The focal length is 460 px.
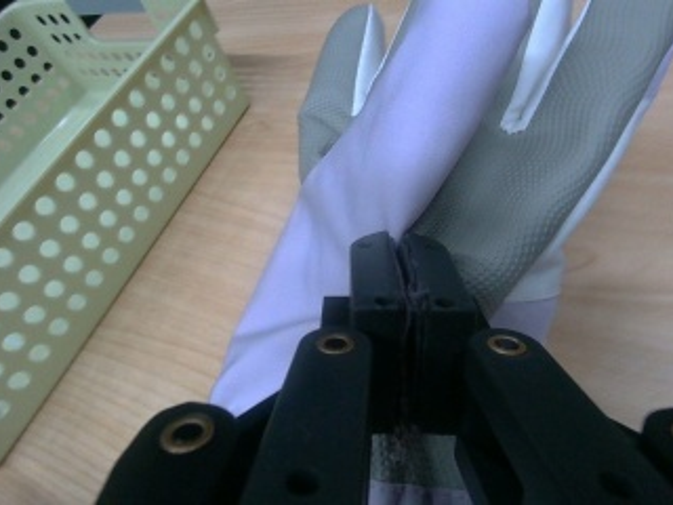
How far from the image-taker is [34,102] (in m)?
0.387

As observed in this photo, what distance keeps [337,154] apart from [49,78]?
367mm

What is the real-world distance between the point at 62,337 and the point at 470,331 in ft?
0.774

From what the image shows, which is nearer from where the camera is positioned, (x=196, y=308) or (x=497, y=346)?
(x=497, y=346)

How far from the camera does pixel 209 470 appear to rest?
0.052 meters

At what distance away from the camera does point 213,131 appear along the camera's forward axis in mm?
304

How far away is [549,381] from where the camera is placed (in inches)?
2.46

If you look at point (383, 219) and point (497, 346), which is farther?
point (383, 219)

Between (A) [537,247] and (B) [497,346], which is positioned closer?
(B) [497,346]

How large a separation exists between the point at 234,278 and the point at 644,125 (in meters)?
0.225

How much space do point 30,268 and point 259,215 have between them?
11.6 cm

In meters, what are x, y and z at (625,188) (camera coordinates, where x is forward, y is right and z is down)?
(0.207, 0.134, -0.030)

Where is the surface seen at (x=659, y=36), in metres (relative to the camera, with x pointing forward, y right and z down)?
(0.099, 0.072, -0.048)

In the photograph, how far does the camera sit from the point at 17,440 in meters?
0.233

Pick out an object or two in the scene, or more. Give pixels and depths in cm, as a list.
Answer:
- held glove [371, 167]: 12.1 cm

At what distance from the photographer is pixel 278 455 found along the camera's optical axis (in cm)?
5.1

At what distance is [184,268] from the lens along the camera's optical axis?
0.265 metres

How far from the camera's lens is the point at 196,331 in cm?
23.8
